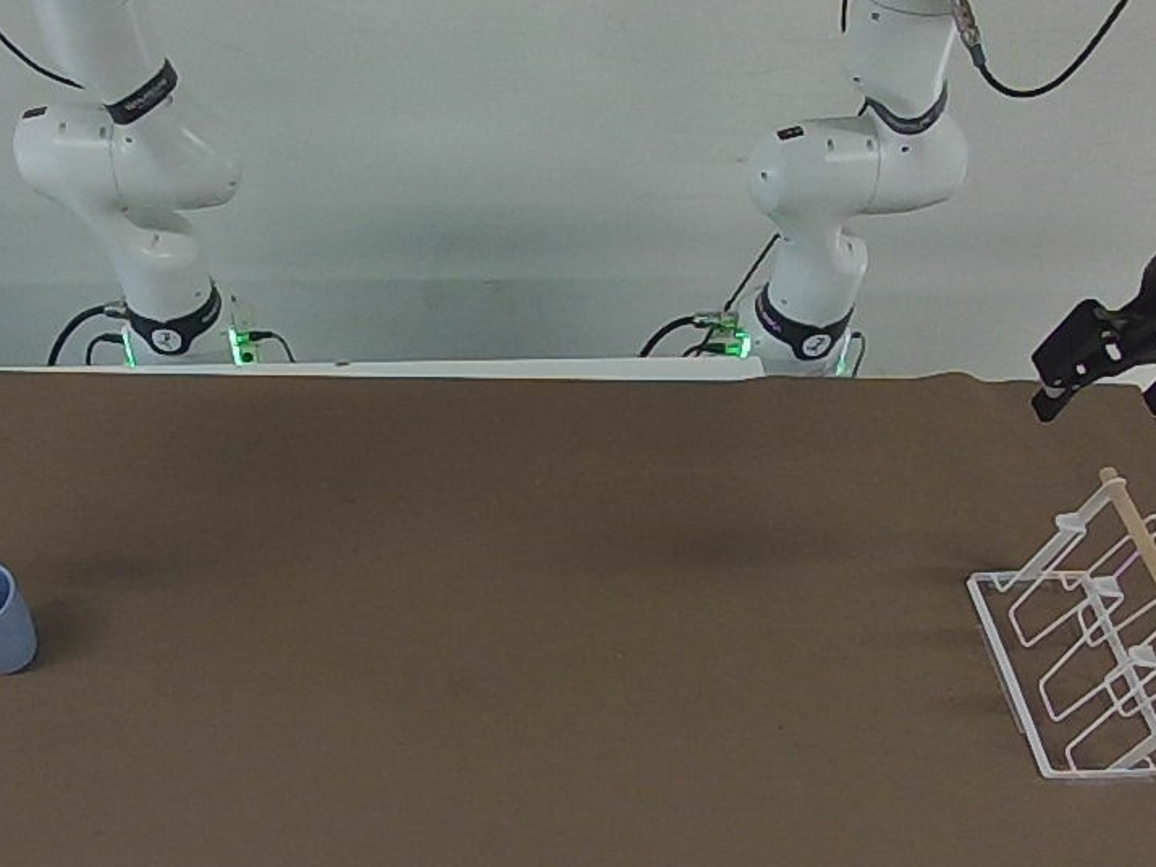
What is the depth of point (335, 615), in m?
1.03
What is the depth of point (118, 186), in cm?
110.4
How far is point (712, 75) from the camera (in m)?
1.58
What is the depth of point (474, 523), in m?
1.11
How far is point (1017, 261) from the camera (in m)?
1.90
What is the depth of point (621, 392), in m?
1.24
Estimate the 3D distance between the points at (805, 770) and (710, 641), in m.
0.16
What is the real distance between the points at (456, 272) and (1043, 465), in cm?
108.8
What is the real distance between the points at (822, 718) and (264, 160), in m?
1.30
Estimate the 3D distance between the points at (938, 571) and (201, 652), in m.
0.79
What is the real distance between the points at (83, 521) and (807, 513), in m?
0.81
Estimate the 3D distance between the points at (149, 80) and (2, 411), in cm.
42.7
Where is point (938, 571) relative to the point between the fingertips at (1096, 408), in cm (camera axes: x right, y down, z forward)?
3.2, 12.4, 32.6
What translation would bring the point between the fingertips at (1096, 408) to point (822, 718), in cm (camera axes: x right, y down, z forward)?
-12.9, 26.8, 22.5
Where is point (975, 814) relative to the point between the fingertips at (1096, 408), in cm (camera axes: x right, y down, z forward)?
-0.7, 34.7, 16.9
